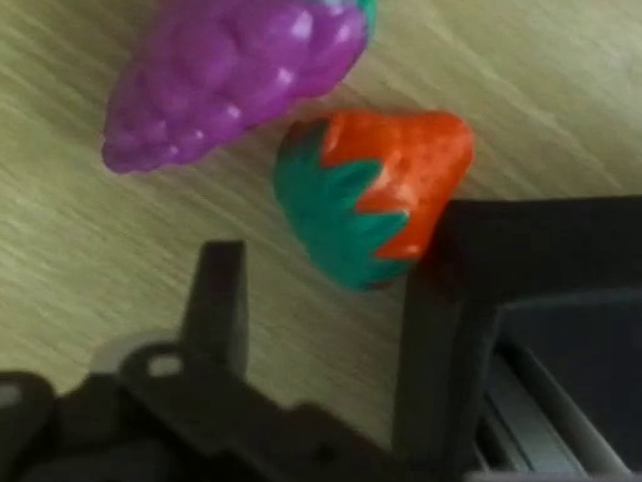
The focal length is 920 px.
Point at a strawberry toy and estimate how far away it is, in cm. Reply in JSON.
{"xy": [393, 180], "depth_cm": 20.4}
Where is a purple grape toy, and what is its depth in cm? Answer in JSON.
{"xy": [232, 41], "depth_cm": 19.1}
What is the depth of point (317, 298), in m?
0.254
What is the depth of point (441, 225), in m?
0.231
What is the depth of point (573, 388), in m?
0.264
